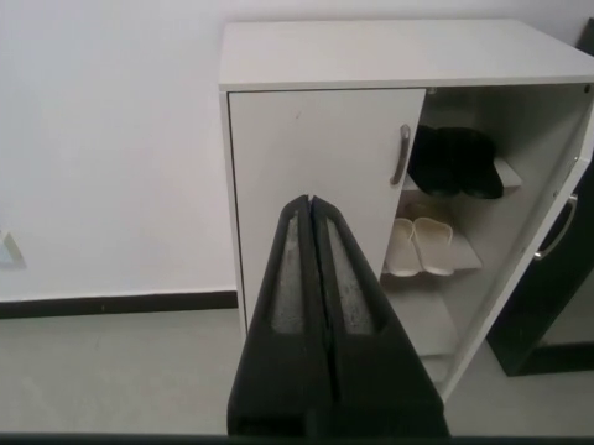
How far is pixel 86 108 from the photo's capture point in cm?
79.1

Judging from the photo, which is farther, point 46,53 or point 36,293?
point 36,293

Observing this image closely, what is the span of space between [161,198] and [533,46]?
0.780 metres

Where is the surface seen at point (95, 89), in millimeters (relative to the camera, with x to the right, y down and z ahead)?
(-390, -258, 770)

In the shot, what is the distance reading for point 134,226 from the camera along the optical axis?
3.255ft

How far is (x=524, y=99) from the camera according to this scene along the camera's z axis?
0.752 meters

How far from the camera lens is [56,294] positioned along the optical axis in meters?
1.118

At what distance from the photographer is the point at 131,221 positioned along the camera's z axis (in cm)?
98.3

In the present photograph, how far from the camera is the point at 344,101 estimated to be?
0.532m

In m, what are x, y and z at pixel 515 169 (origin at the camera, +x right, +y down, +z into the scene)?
(0.408, -0.098, 0.781)

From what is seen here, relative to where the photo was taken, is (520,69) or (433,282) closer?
(520,69)

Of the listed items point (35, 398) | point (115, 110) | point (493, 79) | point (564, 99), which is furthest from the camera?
point (35, 398)

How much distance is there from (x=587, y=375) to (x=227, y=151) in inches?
47.76

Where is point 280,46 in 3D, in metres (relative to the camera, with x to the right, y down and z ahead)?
(-0.026, -0.265, 0.614)

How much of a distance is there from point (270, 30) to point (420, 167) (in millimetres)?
358

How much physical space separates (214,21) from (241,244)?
40.4 centimetres

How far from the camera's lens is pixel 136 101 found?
0.795 metres

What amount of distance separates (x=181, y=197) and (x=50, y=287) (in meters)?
0.502

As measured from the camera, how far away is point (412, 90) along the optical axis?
1.763 ft

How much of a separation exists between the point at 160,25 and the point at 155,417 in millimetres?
890

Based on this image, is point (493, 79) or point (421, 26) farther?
point (421, 26)

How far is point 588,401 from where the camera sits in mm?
1109

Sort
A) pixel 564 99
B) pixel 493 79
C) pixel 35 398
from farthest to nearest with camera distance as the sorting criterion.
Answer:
pixel 35 398 → pixel 564 99 → pixel 493 79
